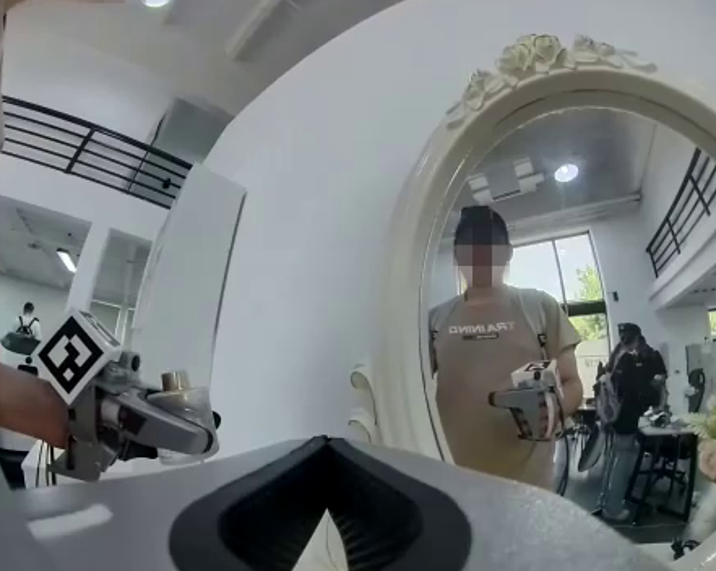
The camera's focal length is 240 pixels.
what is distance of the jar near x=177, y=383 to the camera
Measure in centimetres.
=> 19.9 cm
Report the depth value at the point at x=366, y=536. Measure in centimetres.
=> 6.3 cm
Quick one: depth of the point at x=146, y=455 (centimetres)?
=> 16.9 cm
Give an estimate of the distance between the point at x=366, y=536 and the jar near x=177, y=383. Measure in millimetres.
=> 234 mm
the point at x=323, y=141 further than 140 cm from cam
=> nope
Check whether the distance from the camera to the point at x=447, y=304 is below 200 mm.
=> nope
